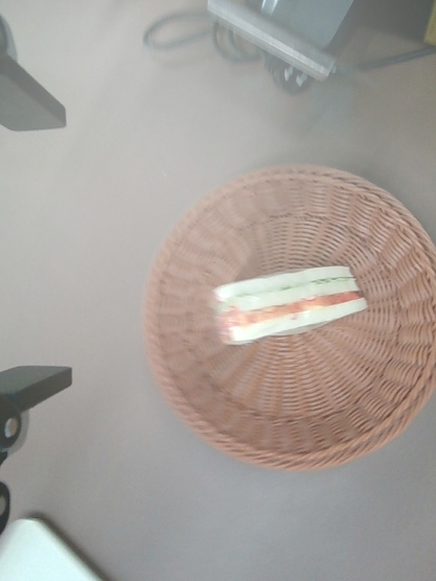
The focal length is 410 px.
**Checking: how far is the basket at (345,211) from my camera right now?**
41.3 cm

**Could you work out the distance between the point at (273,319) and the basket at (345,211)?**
14.9 cm

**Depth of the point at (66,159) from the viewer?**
55.5 cm

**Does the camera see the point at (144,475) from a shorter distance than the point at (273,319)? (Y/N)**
N

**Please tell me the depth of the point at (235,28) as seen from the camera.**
42.6 cm

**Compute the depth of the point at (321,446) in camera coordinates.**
38.7 cm

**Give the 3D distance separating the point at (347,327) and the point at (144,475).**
29.4 cm

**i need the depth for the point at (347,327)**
41.5 cm

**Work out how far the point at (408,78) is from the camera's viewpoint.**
43.7 cm

